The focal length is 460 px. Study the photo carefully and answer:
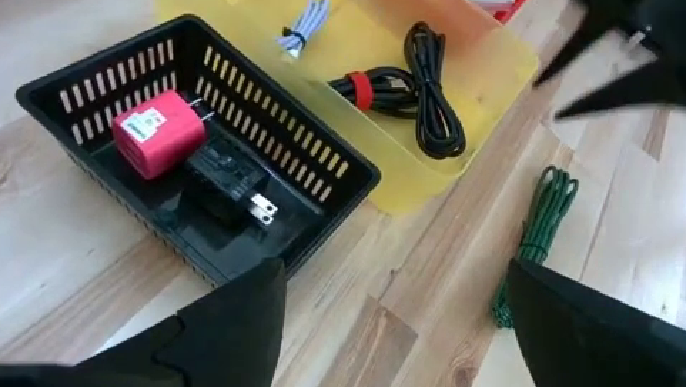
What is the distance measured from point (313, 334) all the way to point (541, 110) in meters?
0.327

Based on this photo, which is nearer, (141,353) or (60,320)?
(141,353)

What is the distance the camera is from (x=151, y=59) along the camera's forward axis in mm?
275

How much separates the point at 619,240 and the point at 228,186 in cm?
33.6

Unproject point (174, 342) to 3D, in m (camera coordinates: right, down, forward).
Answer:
(-0.024, 0.021, 0.067)

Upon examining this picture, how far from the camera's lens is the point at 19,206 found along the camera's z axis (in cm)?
24.7

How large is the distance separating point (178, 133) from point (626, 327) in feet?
0.799

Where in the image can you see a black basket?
[216, 250]

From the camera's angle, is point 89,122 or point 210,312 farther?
point 89,122

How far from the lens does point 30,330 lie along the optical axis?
0.725 feet

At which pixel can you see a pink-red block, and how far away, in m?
(156, 137), 0.257 m

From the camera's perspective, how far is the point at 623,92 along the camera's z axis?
0.244 meters

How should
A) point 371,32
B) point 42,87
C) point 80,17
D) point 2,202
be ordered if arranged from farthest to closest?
point 371,32 → point 80,17 → point 2,202 → point 42,87

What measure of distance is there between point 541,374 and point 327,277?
0.667 ft

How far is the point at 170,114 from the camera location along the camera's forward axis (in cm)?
26.5

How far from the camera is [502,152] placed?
40.0cm

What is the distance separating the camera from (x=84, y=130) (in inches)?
10.36

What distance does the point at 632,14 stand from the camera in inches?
8.58

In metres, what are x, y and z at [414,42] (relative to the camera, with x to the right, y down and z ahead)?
(0.062, -0.130, 0.398)
